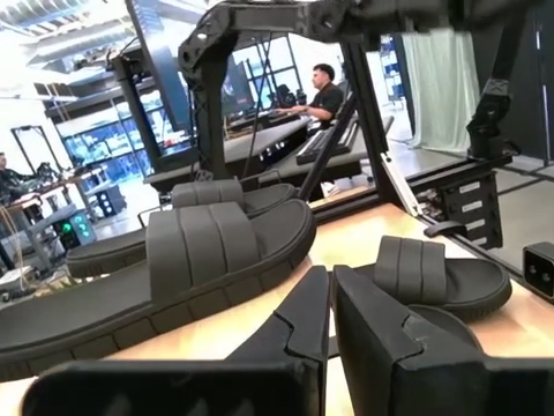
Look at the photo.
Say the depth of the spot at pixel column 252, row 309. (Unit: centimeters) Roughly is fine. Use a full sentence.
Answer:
The range from the camera to the spot at pixel column 252, row 309 is 25 cm.
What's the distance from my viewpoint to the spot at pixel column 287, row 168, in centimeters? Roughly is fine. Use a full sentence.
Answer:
The camera is separated from the spot at pixel column 287, row 168 by 110 cm.
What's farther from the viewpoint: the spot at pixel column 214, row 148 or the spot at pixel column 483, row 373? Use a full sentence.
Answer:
Between the spot at pixel column 214, row 148 and the spot at pixel column 483, row 373, the more distant from the lens is the spot at pixel column 214, row 148.
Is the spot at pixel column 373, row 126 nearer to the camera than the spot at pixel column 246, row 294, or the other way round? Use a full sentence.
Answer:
In the comparison between the spot at pixel column 246, row 294 and the spot at pixel column 373, row 126, the closer to the camera is the spot at pixel column 246, row 294.
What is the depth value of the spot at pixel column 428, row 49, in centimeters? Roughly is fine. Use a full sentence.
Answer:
Seen from the camera, the spot at pixel column 428, row 49 lies at a depth of 387 cm.
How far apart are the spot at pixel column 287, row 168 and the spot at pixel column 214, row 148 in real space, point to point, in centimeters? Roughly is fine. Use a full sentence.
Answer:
In the real scene, the spot at pixel column 287, row 168 and the spot at pixel column 214, row 148 are separated by 41 cm, point to point.
